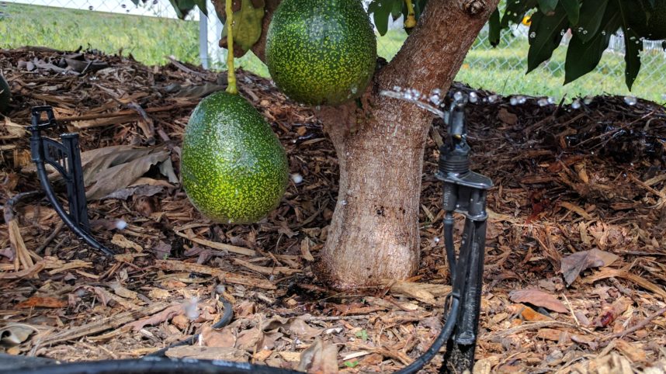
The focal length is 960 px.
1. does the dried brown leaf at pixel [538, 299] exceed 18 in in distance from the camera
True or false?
true
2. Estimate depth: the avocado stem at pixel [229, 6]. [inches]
30.9 in, roughly.
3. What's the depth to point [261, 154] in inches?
About 30.3 in.
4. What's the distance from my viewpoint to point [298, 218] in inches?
42.0 in or so.
